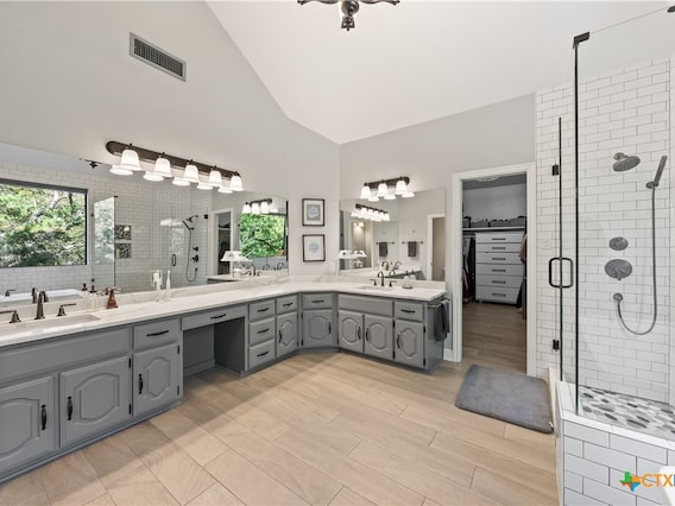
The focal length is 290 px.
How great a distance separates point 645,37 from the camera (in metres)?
2.26

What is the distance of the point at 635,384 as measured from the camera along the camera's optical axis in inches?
89.3

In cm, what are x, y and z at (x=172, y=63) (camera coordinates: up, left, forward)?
(189, 164, 289)

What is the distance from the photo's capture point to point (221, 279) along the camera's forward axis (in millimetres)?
3410

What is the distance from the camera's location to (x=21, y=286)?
2.10 metres

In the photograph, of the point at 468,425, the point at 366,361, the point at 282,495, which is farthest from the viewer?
the point at 366,361

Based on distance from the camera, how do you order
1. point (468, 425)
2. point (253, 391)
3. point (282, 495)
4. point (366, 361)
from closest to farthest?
point (282, 495) < point (468, 425) < point (253, 391) < point (366, 361)

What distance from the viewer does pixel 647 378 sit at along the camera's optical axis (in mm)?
2257

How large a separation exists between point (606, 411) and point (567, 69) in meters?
2.94

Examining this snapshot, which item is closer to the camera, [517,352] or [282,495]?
[282,495]

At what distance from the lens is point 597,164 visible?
245cm

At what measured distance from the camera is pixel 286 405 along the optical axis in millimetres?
2459

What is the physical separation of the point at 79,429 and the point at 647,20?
5033mm

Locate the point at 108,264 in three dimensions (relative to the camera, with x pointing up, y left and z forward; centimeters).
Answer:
(-10, 198, 251)

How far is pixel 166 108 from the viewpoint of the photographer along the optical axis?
286 cm

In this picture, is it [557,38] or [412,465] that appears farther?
[557,38]

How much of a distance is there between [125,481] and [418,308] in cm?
260

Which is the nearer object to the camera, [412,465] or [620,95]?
[412,465]

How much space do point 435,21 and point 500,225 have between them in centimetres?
498

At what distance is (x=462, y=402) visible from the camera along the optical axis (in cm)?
248

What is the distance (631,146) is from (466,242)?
179 inches

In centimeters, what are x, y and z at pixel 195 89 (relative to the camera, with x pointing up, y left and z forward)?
(175, 151, 308)

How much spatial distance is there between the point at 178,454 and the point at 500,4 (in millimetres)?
4241
